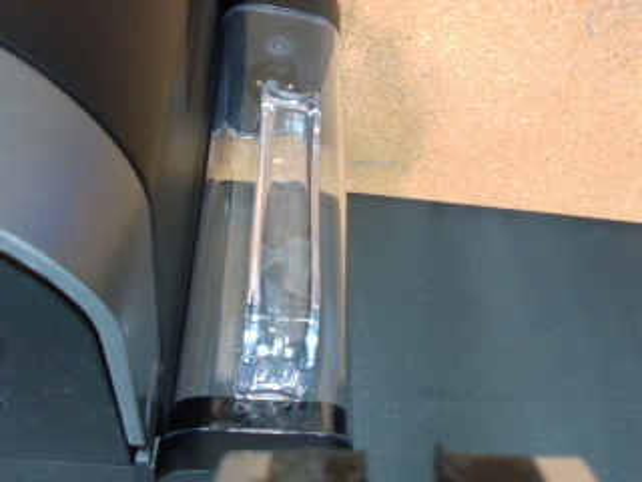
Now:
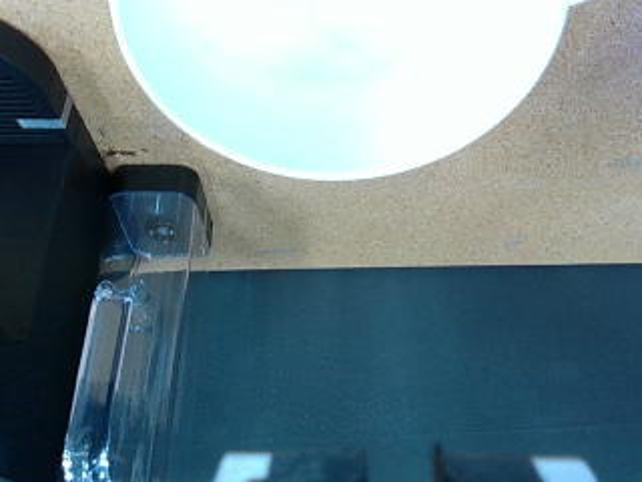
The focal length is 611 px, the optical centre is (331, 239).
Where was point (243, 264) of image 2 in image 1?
hidden
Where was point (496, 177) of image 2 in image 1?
out of view
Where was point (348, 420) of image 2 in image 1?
[458, 379]
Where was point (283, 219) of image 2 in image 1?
[408, 111]
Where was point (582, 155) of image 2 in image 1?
out of view
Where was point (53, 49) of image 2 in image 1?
out of view
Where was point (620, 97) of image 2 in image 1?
out of view
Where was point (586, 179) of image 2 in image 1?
out of view
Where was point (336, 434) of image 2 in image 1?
[445, 395]
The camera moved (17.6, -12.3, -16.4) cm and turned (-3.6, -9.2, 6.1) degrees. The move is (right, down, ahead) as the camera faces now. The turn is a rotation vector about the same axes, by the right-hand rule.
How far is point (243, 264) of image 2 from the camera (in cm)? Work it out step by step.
Match in image 1: hidden, so can't triangulate
Depth ≈ 71.9 cm
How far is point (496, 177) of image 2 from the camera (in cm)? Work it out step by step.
Match in image 1: out of view, so can't triangulate
Depth ≈ 57.8 cm
